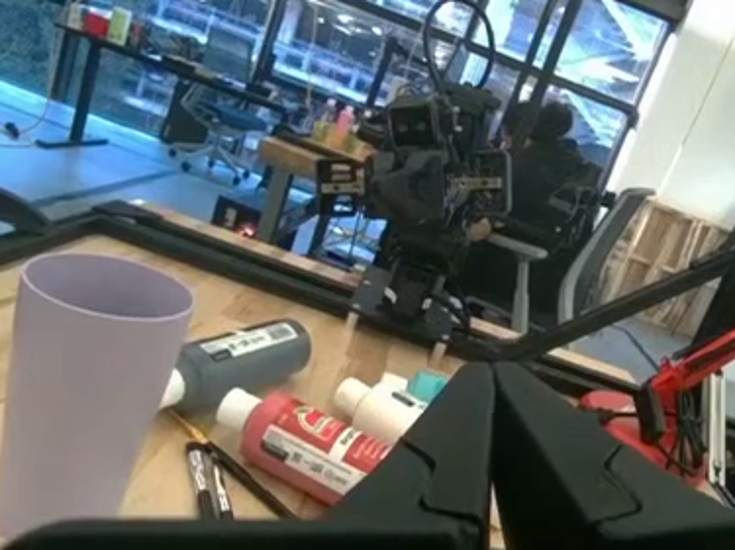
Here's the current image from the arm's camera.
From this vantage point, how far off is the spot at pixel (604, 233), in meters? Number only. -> 1.974
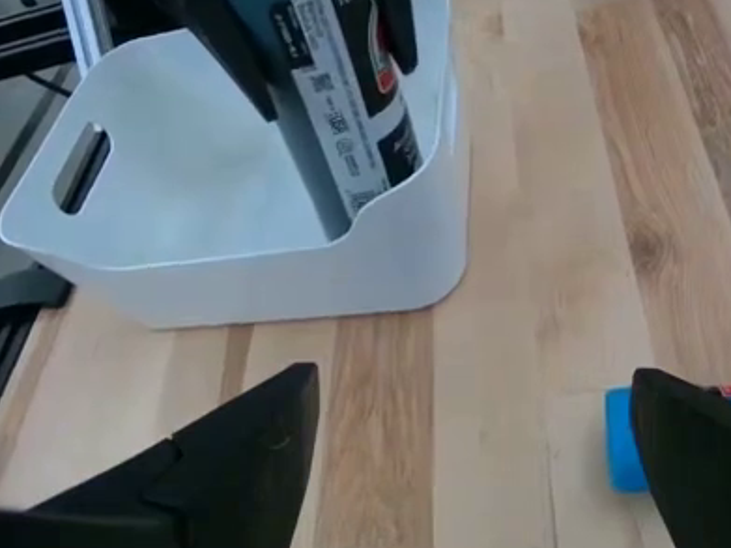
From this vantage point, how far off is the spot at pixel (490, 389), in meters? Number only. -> 0.239
